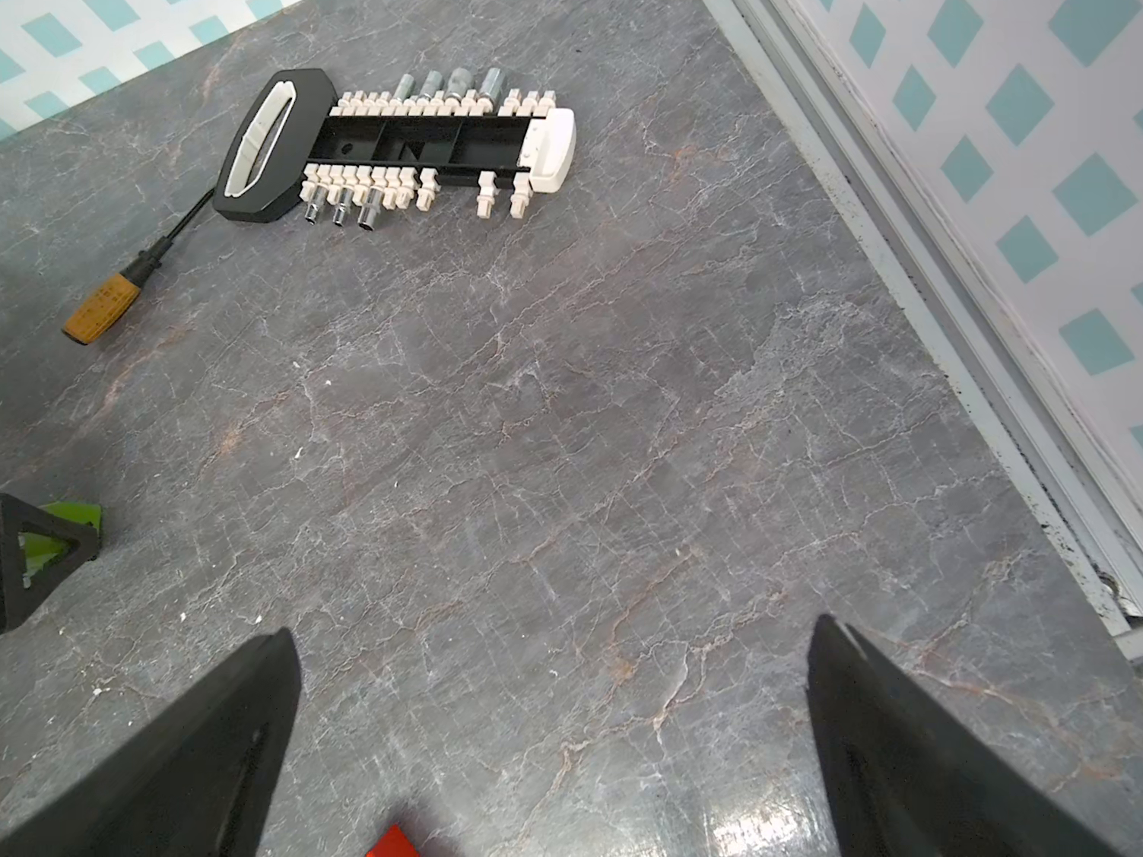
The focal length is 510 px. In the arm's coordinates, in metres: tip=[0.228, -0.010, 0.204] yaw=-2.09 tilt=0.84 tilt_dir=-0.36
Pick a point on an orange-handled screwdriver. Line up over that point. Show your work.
Orange-handled screwdriver: pixel (110, 306)
Going straight down, the gripper lands at: (600, 625)
Offset right in the image ~ -0.358 m
Offset up in the image ~ 0.199 m
Image right, in the arm's axes = (cos(yaw), sin(yaw)) = (cos(-2.09), sin(-2.09)) = (-0.496, -0.868)
Image up, in the arm's axes = (-sin(yaw), cos(yaw)) = (0.868, -0.496)
Move = offset right * image right + offset up * image up = -0.358 * (-0.496, -0.868) + 0.199 * (0.868, -0.496) = (0.350, 0.212) m
Goal = tip + move = (0.228, -0.010) + (0.350, 0.212) = (0.578, 0.202) m
Distance to move = sqrt(0.350**2 + 0.212**2) = 0.409 m
Already lined up (within 0.02 m)? 0.409 >= 0.02, so no
